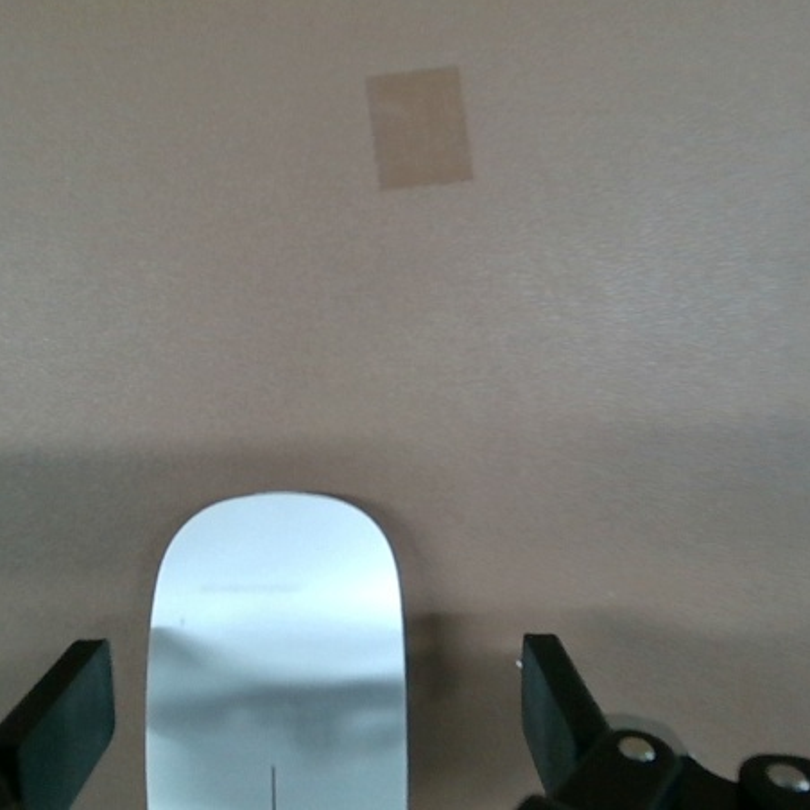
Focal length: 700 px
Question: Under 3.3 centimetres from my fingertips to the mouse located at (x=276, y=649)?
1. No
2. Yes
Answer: 2

